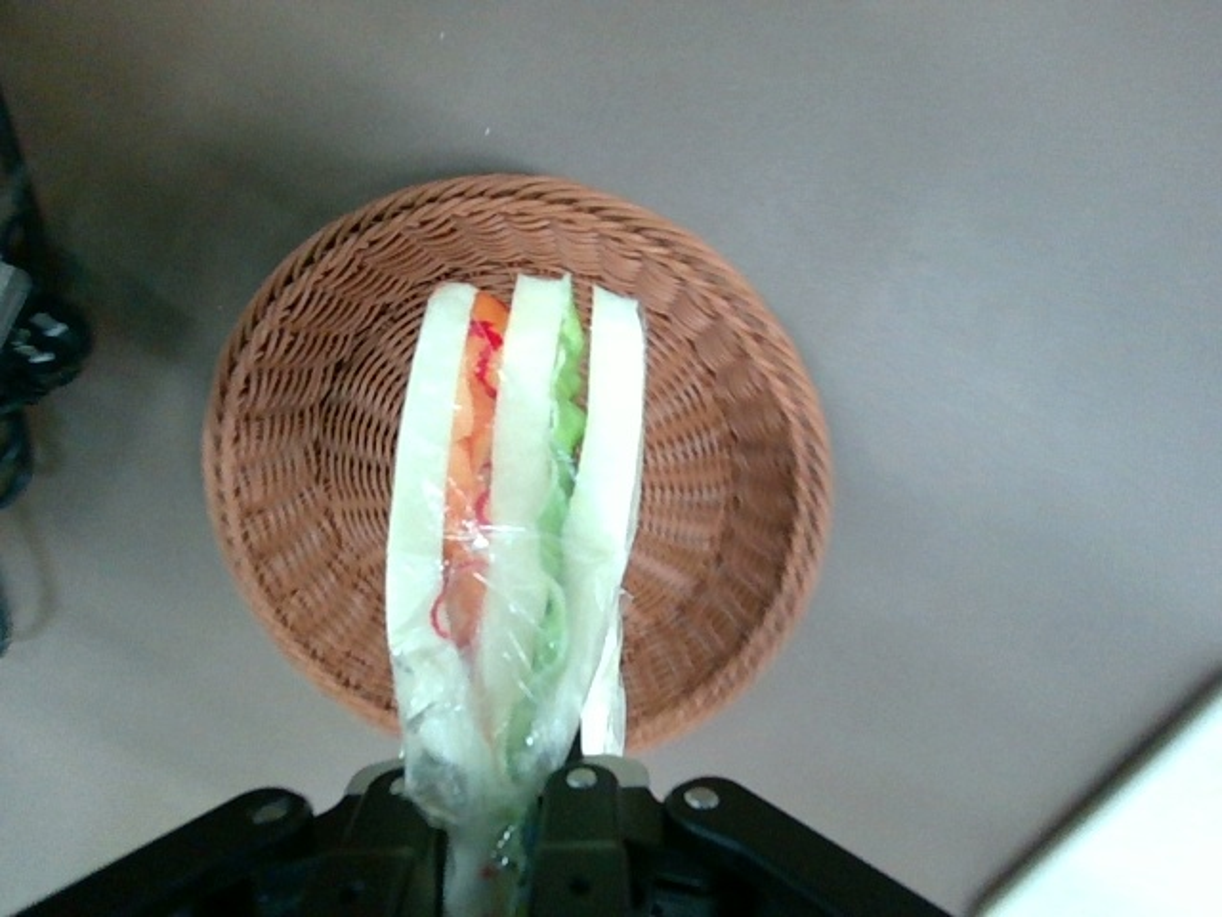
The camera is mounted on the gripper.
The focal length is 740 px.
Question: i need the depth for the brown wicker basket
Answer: Estimated at 37.5cm.

